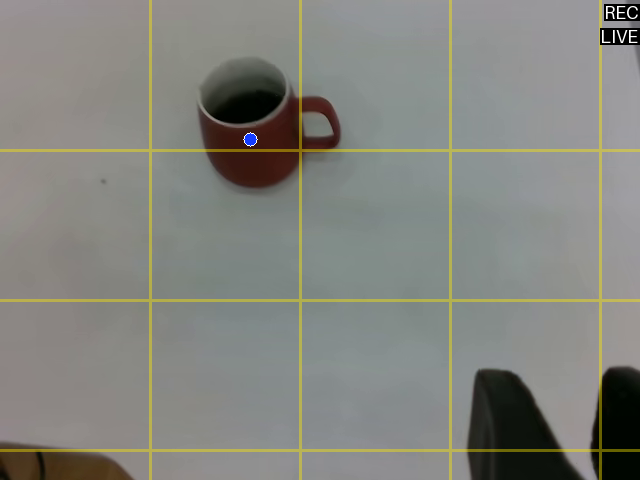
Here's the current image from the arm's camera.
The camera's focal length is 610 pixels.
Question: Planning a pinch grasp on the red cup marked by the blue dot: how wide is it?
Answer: about 93 mm

